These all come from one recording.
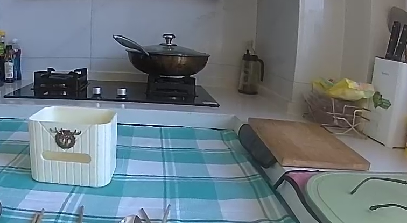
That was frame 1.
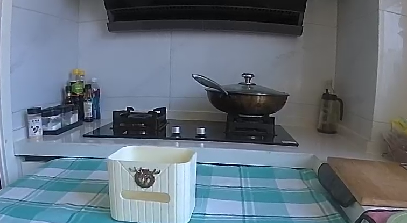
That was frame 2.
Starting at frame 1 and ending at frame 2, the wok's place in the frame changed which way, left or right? right
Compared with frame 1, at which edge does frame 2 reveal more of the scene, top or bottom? top
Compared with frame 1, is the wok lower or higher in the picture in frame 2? lower
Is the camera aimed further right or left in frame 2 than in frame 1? left
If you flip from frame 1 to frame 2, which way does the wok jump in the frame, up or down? down
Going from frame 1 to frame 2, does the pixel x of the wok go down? no
